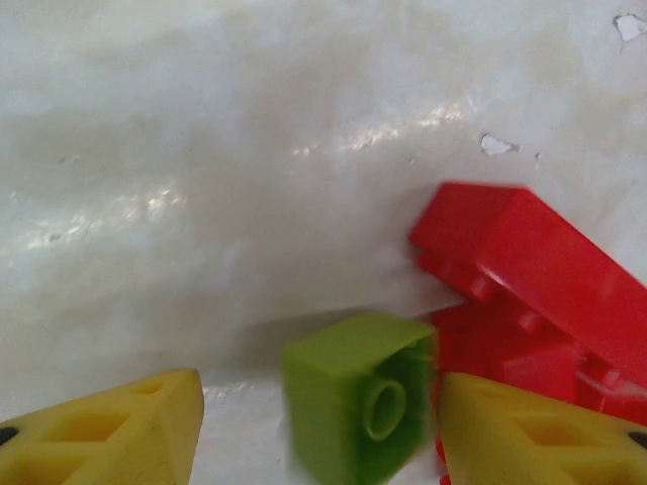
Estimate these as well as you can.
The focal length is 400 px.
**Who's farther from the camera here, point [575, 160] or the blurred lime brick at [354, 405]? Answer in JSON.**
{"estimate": "point [575, 160]"}

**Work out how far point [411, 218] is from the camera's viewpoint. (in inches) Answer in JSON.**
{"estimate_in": 4.3}

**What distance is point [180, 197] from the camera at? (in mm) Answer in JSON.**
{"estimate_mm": 95}

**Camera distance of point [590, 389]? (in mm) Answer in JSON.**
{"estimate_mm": 100}

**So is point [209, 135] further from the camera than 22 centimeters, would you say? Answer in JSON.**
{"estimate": false}

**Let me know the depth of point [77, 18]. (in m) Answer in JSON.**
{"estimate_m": 0.084}

